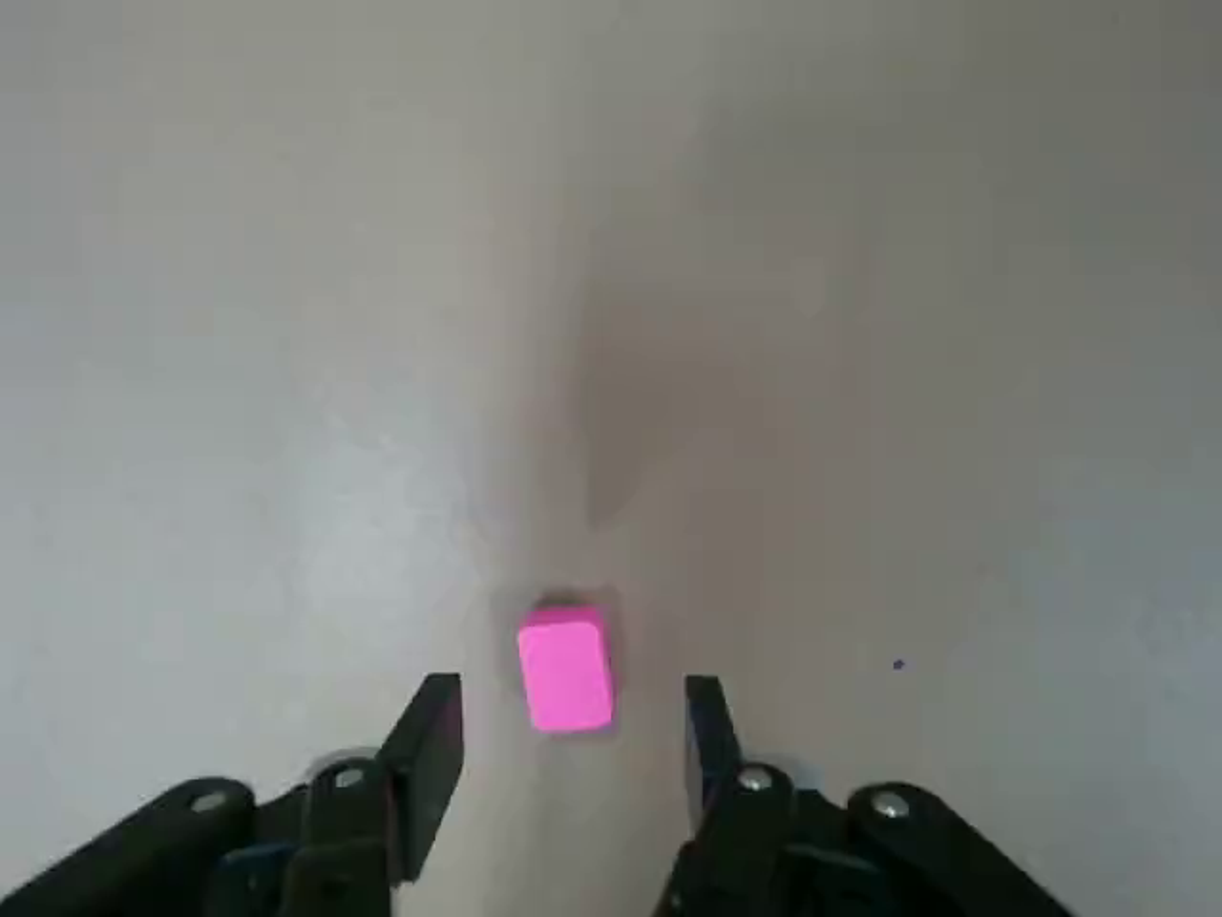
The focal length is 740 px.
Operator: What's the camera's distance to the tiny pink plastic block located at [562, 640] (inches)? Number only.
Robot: 8.1
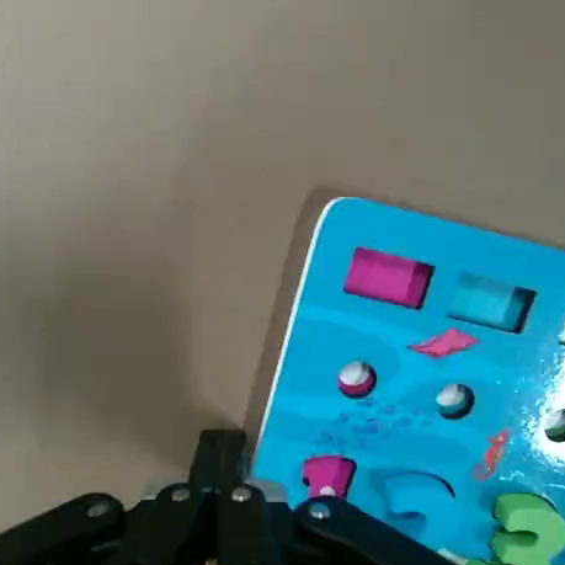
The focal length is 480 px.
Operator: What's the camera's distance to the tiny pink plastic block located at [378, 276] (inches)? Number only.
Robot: 5.6
